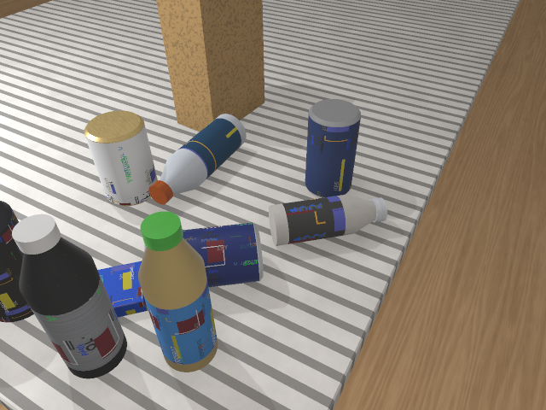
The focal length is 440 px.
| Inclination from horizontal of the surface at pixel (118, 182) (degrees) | 90 degrees |
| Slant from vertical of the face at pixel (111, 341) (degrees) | 0 degrees |
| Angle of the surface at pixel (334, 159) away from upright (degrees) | 0 degrees |
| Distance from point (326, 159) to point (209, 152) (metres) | 0.166 metres |
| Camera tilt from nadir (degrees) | 48 degrees |
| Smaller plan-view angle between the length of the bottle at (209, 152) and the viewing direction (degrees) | 29 degrees |
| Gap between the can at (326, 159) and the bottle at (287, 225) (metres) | 0.032 metres |
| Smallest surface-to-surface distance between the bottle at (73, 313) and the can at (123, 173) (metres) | 0.187 metres |
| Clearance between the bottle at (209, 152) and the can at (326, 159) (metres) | 0.116 metres |
